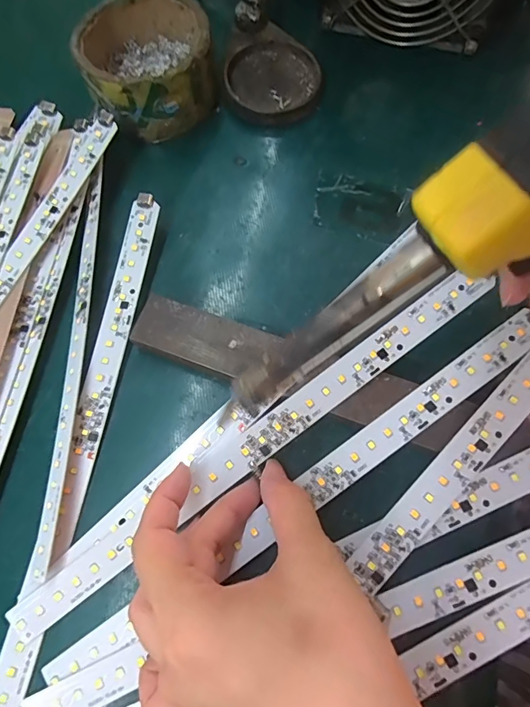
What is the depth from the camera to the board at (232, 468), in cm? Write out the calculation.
Opposite edges: (17, 614), (456, 276)
Actual size across the line of sight ≈ 27.4 cm
Apparent size = √((456 - 17)² + (614 - 276)²) = 554 px
Focal length ≈ 430 px
Distance = focal length × actual size / apparent size = 430 × 27.4 / 554 = 21.3 cm
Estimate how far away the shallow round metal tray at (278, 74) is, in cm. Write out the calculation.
Opposite edges: (269, 21), (269, 126)
Actual size across the line of sight ≈ 7.3 cm
Apparent size = 126 - 21 = 105 px
Distance = focal length × actual size / apparent size = 430 × 7.3 / 105 = 29.9 cm
